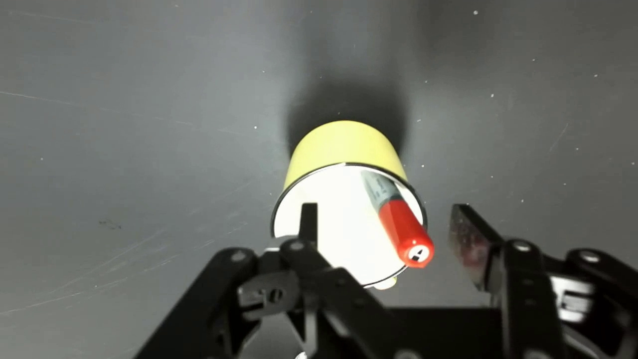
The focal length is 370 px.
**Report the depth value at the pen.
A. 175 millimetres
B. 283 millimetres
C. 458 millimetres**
A

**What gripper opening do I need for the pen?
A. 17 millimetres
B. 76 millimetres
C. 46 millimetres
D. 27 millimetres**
A

